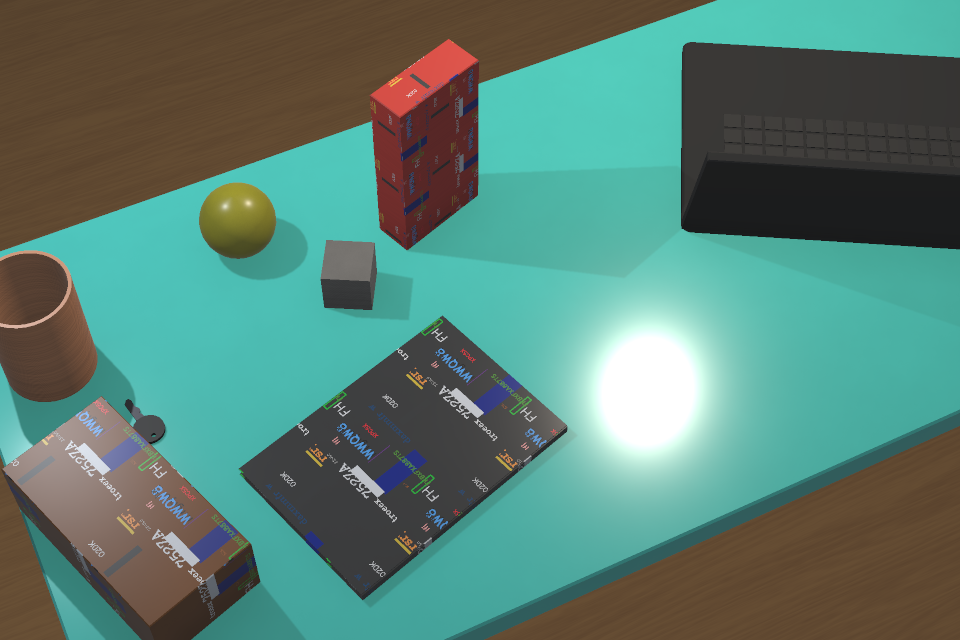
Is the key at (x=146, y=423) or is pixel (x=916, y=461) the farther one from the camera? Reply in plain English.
Seen from the camera, of the key at (x=146, y=423) and pixel (x=916, y=461) the further one is pixel (x=916, y=461).

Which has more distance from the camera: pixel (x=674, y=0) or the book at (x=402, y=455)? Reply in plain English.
As for the book at (x=402, y=455) and pixel (x=674, y=0), the farther away is pixel (x=674, y=0).

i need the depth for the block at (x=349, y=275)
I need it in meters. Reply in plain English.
The distance from the camera to the block at (x=349, y=275) comes out to 1.3 m.

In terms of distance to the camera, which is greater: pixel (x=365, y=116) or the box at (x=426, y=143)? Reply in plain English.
When pixel (x=365, y=116) and the box at (x=426, y=143) are compared by camera distance, the farther is pixel (x=365, y=116).

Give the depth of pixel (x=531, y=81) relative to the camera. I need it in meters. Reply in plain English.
Pixel (x=531, y=81) appears at a camera distance of 1.5 m.

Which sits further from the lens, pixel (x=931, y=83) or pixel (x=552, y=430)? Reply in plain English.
Measured from the camera, the farther of pixel (x=552, y=430) and pixel (x=931, y=83) is pixel (x=931, y=83).

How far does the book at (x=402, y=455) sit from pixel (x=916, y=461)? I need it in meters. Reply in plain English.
distance from pixel (x=916, y=461) to the book at (x=402, y=455) is roughly 1.2 m

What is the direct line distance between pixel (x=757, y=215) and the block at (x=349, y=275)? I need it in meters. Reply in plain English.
In the real scene, pixel (x=757, y=215) and the block at (x=349, y=275) are separated by 0.4 m, point to point.

